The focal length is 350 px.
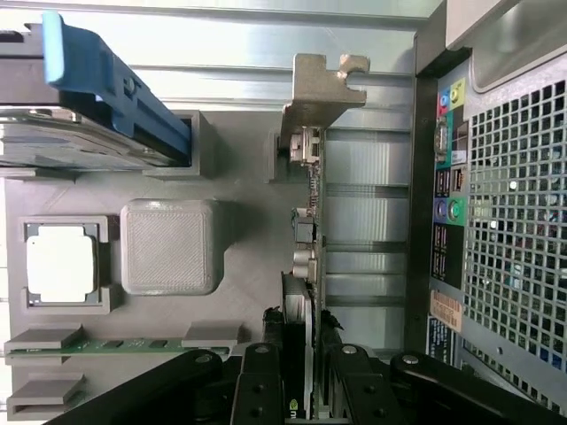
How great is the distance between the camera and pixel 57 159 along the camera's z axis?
0.571ft

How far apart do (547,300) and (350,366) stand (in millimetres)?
96

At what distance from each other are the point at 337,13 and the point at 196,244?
21.8 cm

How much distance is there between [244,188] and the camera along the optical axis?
0.792ft

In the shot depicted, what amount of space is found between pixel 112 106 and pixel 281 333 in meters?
0.093

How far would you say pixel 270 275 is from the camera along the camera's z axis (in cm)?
24.5

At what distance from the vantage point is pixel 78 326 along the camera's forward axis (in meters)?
0.237

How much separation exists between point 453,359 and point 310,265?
157 mm

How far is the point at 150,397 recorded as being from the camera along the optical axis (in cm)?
8.2

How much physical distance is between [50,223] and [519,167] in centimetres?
27.0

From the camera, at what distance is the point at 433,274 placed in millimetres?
233

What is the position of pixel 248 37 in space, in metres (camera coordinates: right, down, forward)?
(-0.024, -0.126, 0.243)

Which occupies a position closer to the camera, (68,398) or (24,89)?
(24,89)

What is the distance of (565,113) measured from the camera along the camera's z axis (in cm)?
13.1

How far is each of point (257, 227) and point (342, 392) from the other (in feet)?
0.541

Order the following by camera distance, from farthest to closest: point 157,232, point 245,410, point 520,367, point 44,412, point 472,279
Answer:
point 44,412 → point 472,279 → point 520,367 → point 157,232 → point 245,410

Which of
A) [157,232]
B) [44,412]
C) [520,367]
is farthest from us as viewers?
[44,412]

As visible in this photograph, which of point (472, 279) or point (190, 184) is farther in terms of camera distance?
point (190, 184)

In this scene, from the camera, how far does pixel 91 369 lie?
0.240 meters

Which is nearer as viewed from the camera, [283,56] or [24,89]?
[24,89]

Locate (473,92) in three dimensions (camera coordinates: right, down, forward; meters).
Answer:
(0.106, -0.069, 0.191)

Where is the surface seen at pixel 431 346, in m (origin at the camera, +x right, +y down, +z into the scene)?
(0.103, 0.090, 0.239)

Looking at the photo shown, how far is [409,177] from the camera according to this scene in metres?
0.238
